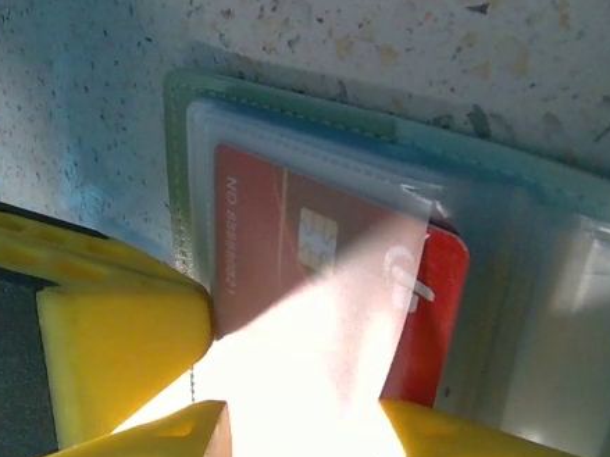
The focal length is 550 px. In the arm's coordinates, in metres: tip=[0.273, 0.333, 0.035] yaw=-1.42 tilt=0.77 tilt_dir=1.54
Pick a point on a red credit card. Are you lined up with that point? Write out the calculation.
Red credit card: pixel (286, 227)
Going straight down, the gripper lands at: (344, 395)
Offset right in the picture ≈ -0.014 m
Offset up in the picture ≈ 0.030 m
Picture right, in the arm's axes = (cos(yaw), sin(yaw)) = (cos(-1.42), sin(-1.42)) = (0.150, -0.989)
Picture up, in the arm's axes = (-sin(yaw), cos(yaw)) = (0.989, 0.150)
Move = offset right * picture right + offset up * picture up = -0.014 * (0.150, -0.989) + 0.030 * (0.989, 0.150) = (0.028, 0.018) m
New position = tip + move = (0.273, 0.333) + (0.028, 0.018) = (0.301, 0.351) m
Length of the move = sqrt(0.028^2 + 0.018^2) = 0.033 m
Lined up (within 0.02 m)? 0.033 >= 0.02, so no
